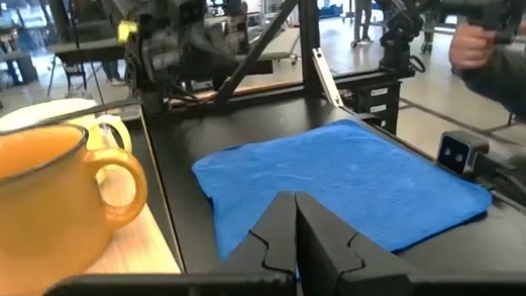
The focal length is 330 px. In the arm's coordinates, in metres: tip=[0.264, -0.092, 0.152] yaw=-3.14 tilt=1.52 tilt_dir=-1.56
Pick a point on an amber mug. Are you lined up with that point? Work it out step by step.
Amber mug: at (24, 204)
Where the gripper would land if it went straight down: below the image
Offset right in the image: about -0.167 m
Offset up in the image: about 0.082 m
Image right, in the arm's axes = (cos(yaw), sin(yaw)) = (cos(-3.14), sin(-3.14)) = (-1.000, -0.002)
Image up, in the arm's axes = (-sin(yaw), cos(yaw)) = (0.002, -1.000)
Move = offset right * image right + offset up * image up = -0.167 * (-1.000, -0.002) + 0.082 * (0.002, -1.000) = (0.167, -0.082) m
New position = tip + move = (0.264, -0.092) + (0.167, -0.082) = (0.431, -0.174) m
Distance to move = sqrt(0.167^2 + (-0.082)^2) = 0.186 m
Lined up (within 0.02 m)? 0.186 >= 0.02, so no
